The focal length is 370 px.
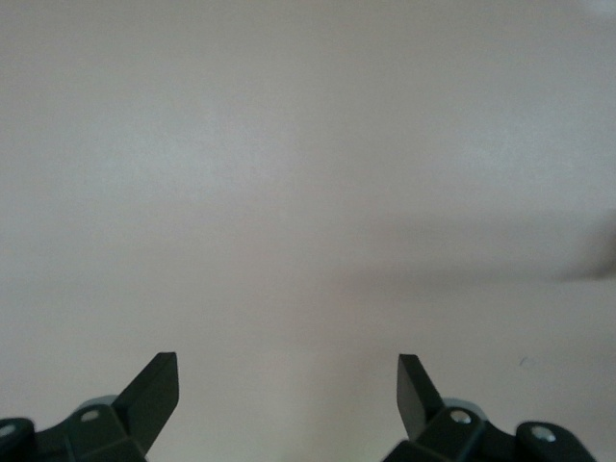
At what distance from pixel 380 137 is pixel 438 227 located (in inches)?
6.99

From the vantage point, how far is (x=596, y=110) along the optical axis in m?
0.592

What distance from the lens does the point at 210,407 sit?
670mm

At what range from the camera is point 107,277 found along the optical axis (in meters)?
0.639

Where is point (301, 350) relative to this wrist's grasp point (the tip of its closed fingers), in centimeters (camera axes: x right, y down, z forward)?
(-0.6, 14.0, 48.8)

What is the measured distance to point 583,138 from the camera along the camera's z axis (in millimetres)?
598

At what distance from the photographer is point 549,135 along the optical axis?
598mm

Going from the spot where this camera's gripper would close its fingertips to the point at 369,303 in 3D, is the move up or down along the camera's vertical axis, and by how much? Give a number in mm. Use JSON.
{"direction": "down", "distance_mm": 55}

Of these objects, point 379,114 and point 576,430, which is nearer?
point 379,114

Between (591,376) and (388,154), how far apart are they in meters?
0.532

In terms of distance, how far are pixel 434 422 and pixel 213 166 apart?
0.564 meters

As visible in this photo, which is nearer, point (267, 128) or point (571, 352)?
point (267, 128)

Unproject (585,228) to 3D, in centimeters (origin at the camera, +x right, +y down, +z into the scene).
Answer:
(45.9, -1.1, 61.8)

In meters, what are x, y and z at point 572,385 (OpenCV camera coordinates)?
(0.463, 0.266, 0.655)

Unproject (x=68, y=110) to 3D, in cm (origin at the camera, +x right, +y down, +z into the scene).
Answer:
(-39.4, -20.3, 60.1)

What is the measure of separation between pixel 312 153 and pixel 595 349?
597 millimetres

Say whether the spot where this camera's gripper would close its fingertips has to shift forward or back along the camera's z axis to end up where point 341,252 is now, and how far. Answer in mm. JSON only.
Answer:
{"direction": "forward", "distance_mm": 463}

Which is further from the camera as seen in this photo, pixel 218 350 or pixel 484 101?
pixel 218 350

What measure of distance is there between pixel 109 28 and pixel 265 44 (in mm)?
248

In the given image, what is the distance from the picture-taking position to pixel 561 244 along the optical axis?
2.041 feet

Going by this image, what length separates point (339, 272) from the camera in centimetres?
63.2

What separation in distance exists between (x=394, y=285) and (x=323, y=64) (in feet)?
1.238

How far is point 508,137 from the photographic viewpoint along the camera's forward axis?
59.9 cm

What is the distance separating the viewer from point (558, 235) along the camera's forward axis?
2.035 feet

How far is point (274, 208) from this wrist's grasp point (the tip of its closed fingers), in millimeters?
470
